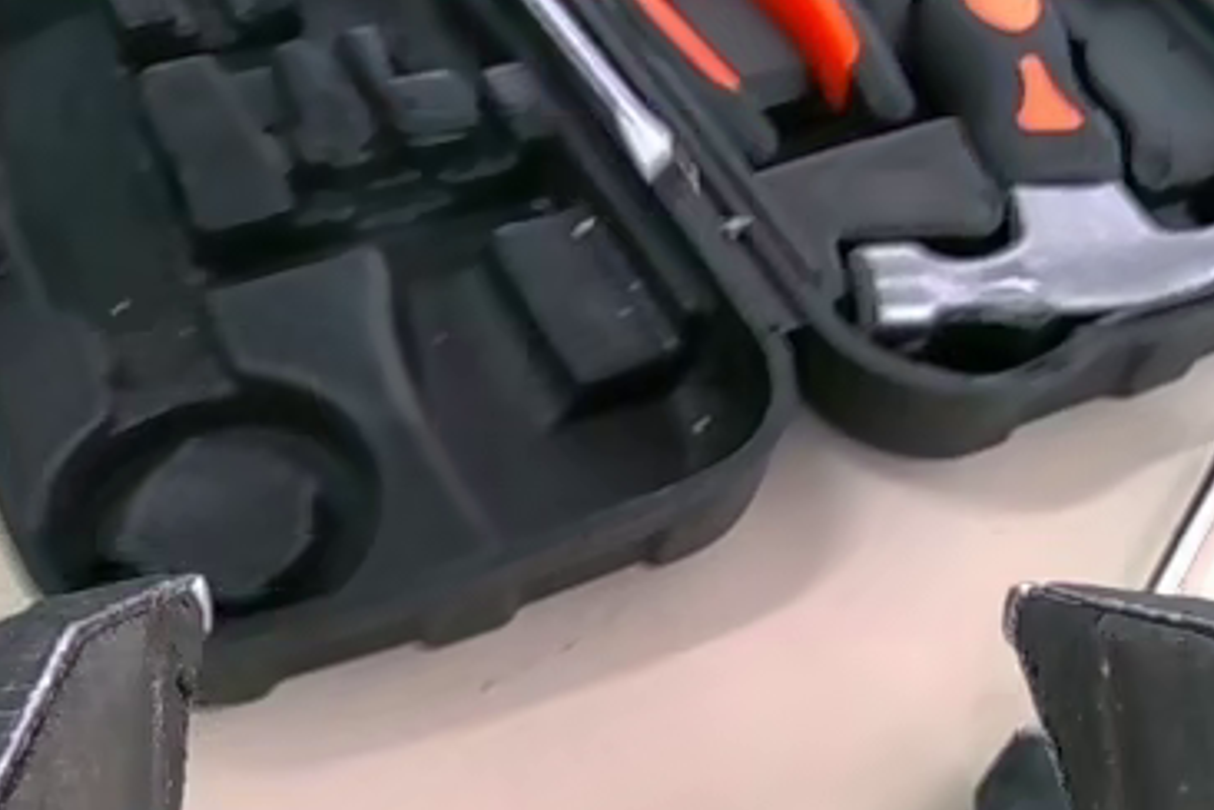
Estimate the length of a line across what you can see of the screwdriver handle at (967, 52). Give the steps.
Physical size: about 3.4 cm
Edges: (920, 76), (1053, 9)
Size in the image = sqrt((1053 - 920)^2 + (76 - 9)^2) = 149 px
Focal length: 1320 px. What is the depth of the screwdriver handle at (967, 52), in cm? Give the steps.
Distance = focal length * physical size / size in the image = 1320 * 3.4 / 149 = 30.1 cm
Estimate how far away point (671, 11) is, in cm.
29.8
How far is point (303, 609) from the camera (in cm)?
20.7
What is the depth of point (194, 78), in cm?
28.3
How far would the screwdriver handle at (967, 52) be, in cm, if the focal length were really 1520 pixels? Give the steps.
Distance = focal length * physical size / size in the image = 1520 * 3.4 / 149 = 34.7 cm
